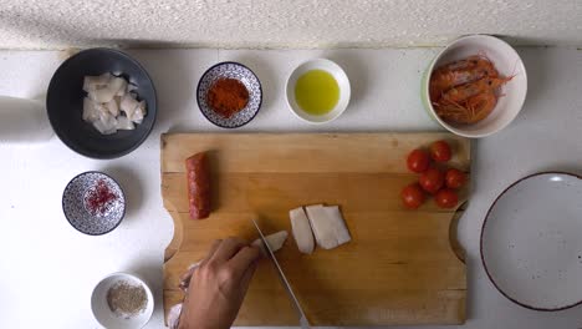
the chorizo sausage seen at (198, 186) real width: 3 cm
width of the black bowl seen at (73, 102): 15 cm
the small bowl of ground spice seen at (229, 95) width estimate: 9 cm
